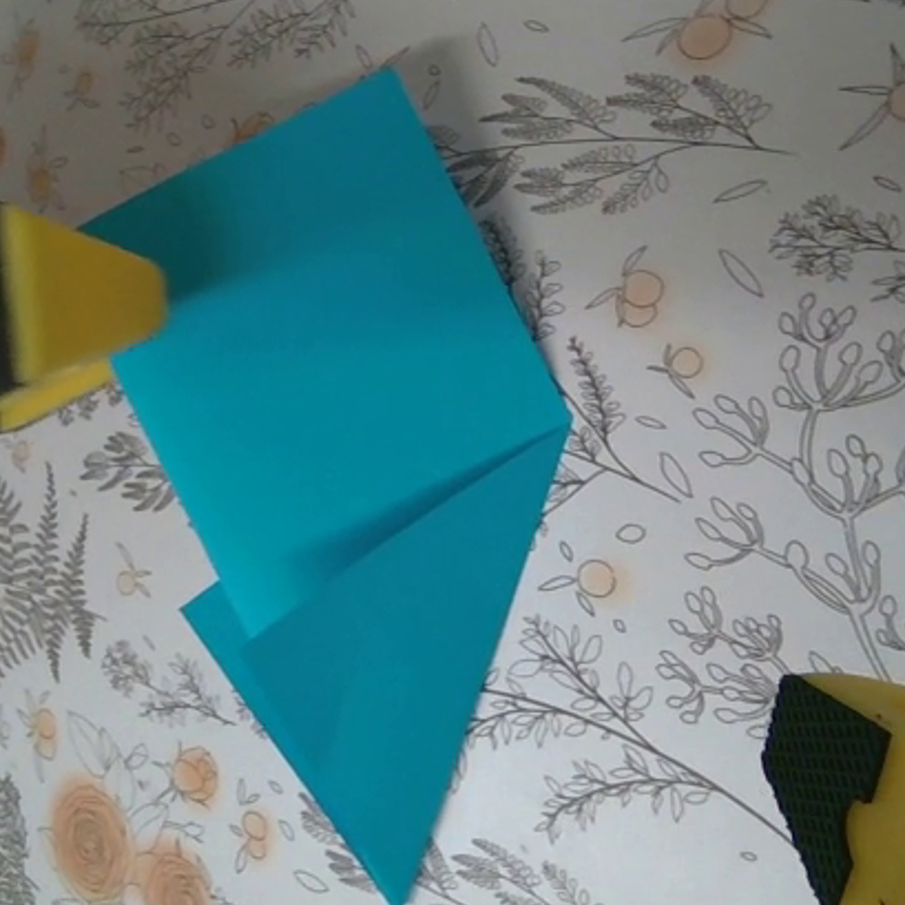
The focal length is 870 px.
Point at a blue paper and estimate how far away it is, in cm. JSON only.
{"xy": [348, 403], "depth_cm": 21.7}
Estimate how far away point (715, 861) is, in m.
0.187
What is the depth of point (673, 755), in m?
0.193
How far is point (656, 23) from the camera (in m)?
0.207
